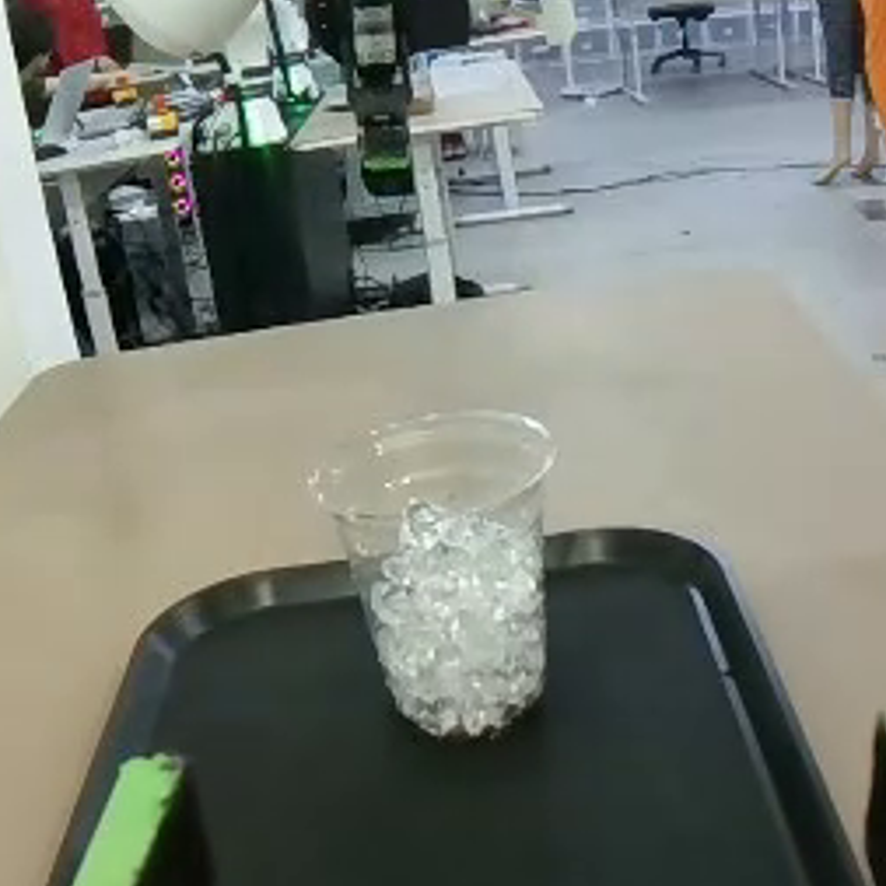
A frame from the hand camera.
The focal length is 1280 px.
**Question:** i need the depth for the black tray
I need it in mm.
**Answer:** around 374 mm

**Question:** Width of the ice greater than 90 mm?
**Answer:** no

